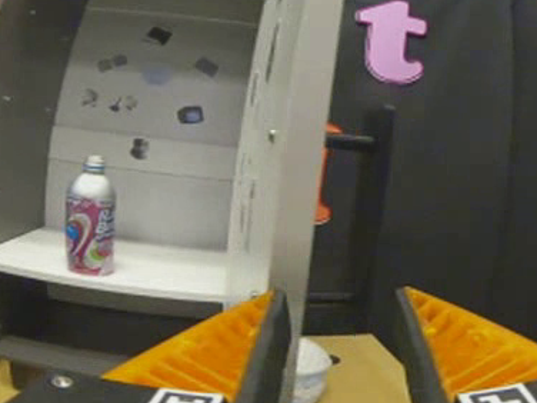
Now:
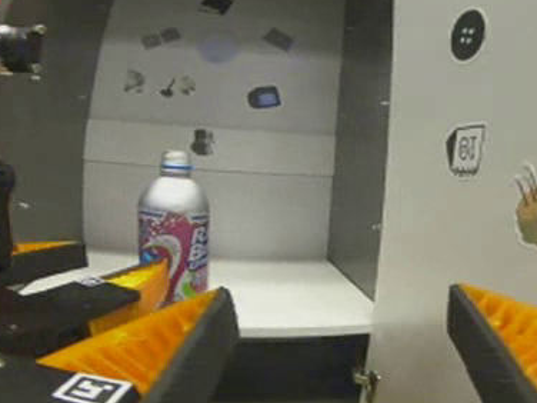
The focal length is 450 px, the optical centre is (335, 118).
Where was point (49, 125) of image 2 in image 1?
[16, 131]
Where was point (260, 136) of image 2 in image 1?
[185, 146]
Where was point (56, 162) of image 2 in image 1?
[21, 158]
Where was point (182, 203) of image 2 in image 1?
[94, 191]
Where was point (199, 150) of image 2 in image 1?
[136, 155]
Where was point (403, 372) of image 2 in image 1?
hidden
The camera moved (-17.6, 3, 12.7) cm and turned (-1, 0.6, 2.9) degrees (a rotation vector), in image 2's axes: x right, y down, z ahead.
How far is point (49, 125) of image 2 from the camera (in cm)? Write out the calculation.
In image 1: (16, 131)
Lens distortion: too large to triangulate
Depth by eye ≈ 47.5 cm
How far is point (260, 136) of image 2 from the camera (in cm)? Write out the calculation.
In image 1: (185, 146)
Lens distortion: too large to triangulate
Depth by eye ≈ 70.6 cm
